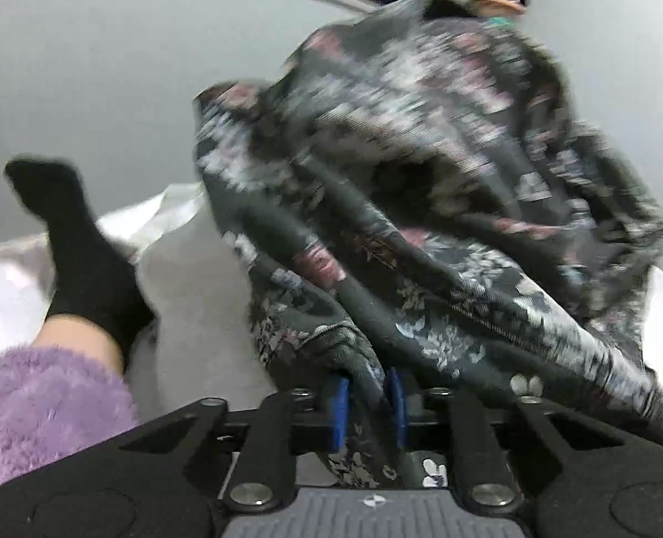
Estimate depth: the spot at pixel (x=442, y=37). Answer in a sentence. -> Along the camera's viewing axis, the spot at pixel (x=442, y=37) is 11.1 in out.
Judging by depth only, is the spot at pixel (x=626, y=246) nearer to the viewer than the spot at pixel (x=264, y=469)? Answer yes or no. -> No.
the depth at the spot at pixel (x=440, y=533)? Answer in a sentence. -> The range from the camera to the spot at pixel (x=440, y=533) is 1.9 in.
I want the one farther from the camera, the spot at pixel (x=616, y=229) or the spot at pixel (x=466, y=429). Answer in a sentence. -> Depth comparison of the spot at pixel (x=616, y=229) and the spot at pixel (x=466, y=429): the farther is the spot at pixel (x=616, y=229).
